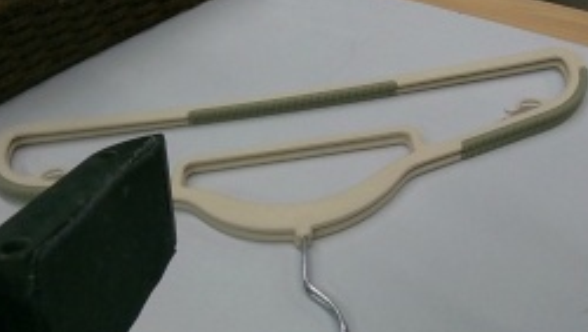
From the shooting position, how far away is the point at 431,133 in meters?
0.326

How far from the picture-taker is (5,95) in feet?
1.389

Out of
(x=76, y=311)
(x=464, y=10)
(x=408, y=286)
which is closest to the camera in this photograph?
(x=76, y=311)

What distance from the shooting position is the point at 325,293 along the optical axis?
25.8 centimetres

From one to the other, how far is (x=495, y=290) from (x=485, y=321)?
1.7 centimetres

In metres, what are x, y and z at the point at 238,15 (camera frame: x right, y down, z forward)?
(-0.052, -0.144, 0.487)

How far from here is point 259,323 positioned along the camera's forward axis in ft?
0.826

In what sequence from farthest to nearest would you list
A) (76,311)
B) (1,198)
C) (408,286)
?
1. (1,198)
2. (408,286)
3. (76,311)

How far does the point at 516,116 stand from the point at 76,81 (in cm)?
34.5

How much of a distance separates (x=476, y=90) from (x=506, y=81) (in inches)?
0.98

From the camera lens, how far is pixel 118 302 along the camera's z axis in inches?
3.15

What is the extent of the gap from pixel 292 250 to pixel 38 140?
215mm

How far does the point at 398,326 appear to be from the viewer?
0.238 metres

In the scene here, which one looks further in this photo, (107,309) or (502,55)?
(502,55)

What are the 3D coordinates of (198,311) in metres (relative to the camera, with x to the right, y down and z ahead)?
(-0.045, 0.070, 0.263)

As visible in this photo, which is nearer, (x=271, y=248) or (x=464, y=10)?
(x=271, y=248)

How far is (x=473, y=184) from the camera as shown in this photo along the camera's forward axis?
289mm

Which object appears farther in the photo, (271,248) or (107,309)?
(271,248)

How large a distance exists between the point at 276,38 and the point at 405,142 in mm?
178

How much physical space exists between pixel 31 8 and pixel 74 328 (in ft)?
1.324

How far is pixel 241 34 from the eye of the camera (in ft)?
1.504

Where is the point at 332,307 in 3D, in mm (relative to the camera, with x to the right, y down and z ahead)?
(19, 66, 247)

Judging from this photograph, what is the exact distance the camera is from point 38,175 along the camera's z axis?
0.351m
